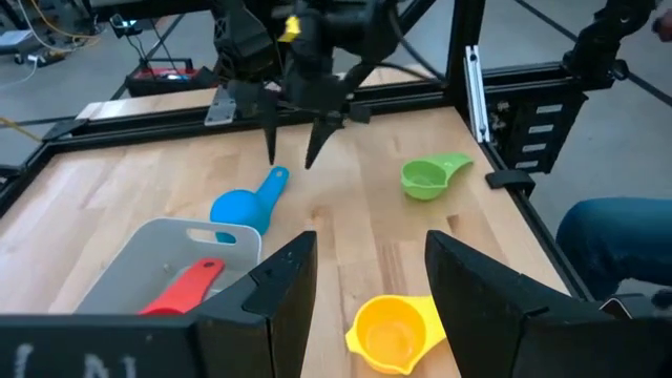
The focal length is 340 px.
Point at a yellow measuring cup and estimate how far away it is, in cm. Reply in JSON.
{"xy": [395, 332], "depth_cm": 31.8}
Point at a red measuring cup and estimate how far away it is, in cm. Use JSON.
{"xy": [183, 295], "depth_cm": 30.7}
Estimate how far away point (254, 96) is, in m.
0.393
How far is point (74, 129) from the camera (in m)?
0.619
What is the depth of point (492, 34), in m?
2.828
